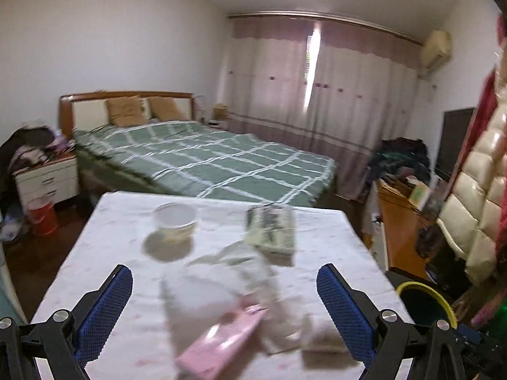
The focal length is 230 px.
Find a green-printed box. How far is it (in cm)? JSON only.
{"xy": [271, 230], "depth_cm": 43.9}
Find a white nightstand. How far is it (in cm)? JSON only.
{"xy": [46, 180], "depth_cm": 146.7}
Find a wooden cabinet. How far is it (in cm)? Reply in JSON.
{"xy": [398, 221], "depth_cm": 109.3}
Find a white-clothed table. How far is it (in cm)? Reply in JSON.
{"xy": [120, 336], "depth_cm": 23.6}
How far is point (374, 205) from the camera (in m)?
1.604
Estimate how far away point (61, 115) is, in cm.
166.8
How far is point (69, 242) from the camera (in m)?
1.405
